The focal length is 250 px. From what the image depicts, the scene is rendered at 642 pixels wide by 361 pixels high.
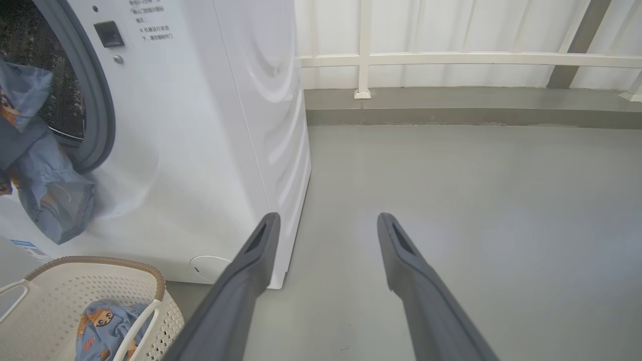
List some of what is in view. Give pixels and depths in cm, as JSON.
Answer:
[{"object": "white railing", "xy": [450, 60], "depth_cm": 88.3}, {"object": "basket", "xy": [101, 260], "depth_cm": 41.5}, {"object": "round filter cap", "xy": [208, 266], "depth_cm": 44.0}]

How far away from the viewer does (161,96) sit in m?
0.234

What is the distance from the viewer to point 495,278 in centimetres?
46.3

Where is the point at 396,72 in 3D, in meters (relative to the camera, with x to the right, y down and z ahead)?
(0.325, -0.447, 1.034)

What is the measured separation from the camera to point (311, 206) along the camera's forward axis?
0.654 metres

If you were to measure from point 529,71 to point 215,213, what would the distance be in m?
1.269

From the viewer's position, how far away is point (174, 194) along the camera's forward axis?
12.64 inches

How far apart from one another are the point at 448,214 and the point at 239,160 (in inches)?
20.49

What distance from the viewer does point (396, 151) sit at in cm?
81.4

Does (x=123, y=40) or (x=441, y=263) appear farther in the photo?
(x=441, y=263)

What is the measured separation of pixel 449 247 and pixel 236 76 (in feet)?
1.703

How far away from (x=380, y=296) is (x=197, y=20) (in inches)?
19.17

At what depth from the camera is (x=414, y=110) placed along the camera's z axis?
0.916 meters

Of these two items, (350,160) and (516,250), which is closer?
(516,250)

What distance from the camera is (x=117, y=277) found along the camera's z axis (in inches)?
16.90

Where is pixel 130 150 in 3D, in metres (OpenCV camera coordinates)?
(-0.240, -0.036, 0.306)

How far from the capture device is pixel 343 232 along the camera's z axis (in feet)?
1.902

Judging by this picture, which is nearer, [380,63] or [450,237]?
[450,237]
